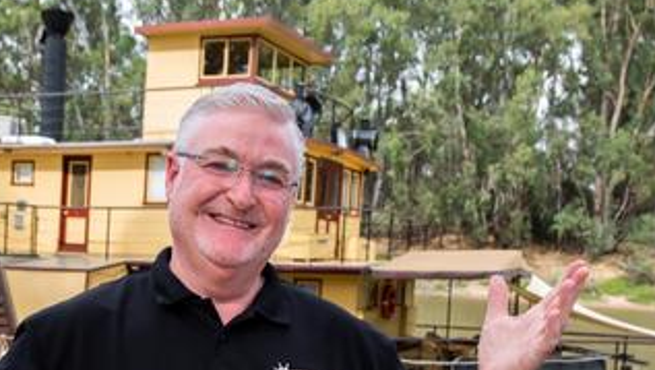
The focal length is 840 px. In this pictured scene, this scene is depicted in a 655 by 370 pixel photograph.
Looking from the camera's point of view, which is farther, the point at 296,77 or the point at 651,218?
the point at 651,218

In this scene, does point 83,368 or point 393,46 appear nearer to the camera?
point 83,368

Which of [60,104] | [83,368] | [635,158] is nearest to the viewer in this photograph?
[83,368]

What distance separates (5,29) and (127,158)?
31654mm

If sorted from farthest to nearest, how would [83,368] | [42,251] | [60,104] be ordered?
[60,104], [42,251], [83,368]

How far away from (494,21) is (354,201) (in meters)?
30.6

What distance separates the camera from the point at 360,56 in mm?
43664

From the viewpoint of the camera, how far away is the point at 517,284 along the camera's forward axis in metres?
12.7

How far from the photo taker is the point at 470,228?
1862 inches

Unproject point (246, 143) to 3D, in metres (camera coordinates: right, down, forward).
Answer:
(-0.18, -0.09, 1.85)

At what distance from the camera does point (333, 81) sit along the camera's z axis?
139 ft

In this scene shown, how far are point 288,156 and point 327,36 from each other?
41642mm

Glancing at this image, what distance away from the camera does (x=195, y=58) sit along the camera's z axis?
15.1 metres

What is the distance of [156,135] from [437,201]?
3148cm

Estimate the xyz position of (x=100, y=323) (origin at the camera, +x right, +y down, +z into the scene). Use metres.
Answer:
(-0.48, 0.29, 1.74)

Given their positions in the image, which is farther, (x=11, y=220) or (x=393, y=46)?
(x=393, y=46)

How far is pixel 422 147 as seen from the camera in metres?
44.8

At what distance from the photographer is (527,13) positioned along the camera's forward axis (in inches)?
1716

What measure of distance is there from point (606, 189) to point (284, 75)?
31.7m

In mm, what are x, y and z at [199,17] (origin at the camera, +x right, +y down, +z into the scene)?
(-6950, -8985, 45796)

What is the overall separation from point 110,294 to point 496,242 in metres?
46.4

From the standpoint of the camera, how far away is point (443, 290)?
41728 mm

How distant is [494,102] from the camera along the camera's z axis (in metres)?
48.3
